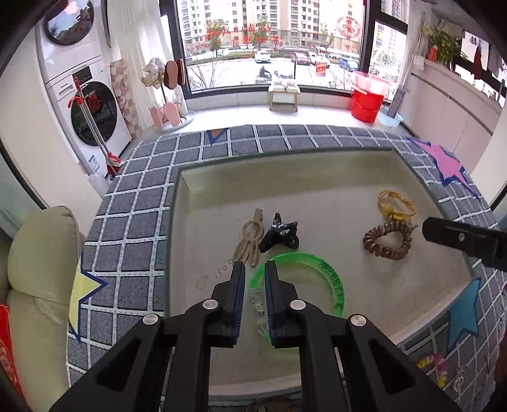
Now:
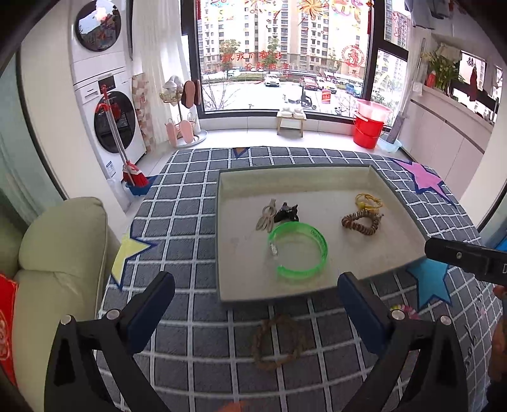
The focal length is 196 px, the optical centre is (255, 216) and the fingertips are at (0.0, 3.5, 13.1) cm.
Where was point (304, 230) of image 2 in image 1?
[308, 262]
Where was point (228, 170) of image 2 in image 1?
[194, 166]
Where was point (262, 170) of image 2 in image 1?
[244, 162]
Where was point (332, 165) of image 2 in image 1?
[342, 149]
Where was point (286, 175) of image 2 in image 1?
[279, 167]
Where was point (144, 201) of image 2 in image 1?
[96, 217]
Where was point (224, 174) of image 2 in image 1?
[187, 173]
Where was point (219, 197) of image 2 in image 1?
[176, 210]
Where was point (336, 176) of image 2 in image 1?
[348, 165]
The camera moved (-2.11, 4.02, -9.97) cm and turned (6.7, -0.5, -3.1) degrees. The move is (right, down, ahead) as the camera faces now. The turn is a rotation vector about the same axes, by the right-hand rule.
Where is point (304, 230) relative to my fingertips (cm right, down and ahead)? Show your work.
Match in image 1: (308, 262)
Lens distortion: small
Corrected for the turn = (308, 262) rotated by (-6.7, 0.5, 3.1) degrees = (309, 290)
Shift in y = 290 - 230 = 60 px
Pixels from centre = 290 - 216 = 74 px
Depth = (focal length · move down - pixels from centre · move ahead) / shift = (196 · 4.02 - 74 · (-9.97)) / 60 = (787.92 - (-737.78)) / 60 = 1525.7 / 60 = 25.4 cm
Right of the camera = (x - centre x) · depth / focal length = (304 - 255) · 25.4 / 196 = 6.3 cm
Down from the camera = (y - centre y) · depth / focal length = (230 - 216) · 25.4 / 196 = 1.8 cm
Offset = (right, down, depth) - fingertips = (6.3, 1.8, 25.4) - (0.0, 3.5, 13.1) = (6.3, -1.7, 12.3) cm
Between the fingers? no
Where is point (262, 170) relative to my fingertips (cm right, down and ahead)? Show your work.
Match in image 1: (244, 162)
Lens distortion: small
Corrected for the turn = (244, 162) rotated by (-6.7, 0.5, 3.1) degrees = (248, 186)
Shift in y = 186 - 170 = 16 px
Pixels from centre = 186 - 216 = -30 px
Depth = (focal length · move down - pixels from centre · move ahead) / shift = (196 · 4.02 - (-30) · (-9.97)) / 16 = (787.92 - 299.1) / 16 = 488.82 / 16 = 30.6 cm
Right of the camera ≈ 1.1 cm
Down from the camera ≈ -7.4 cm
Offset = (right, down, depth) - fingertips = (1.1, -7.4, 30.6) - (0.0, 3.5, 13.1) = (1.1, -10.9, 17.5) cm
Between the fingers? no
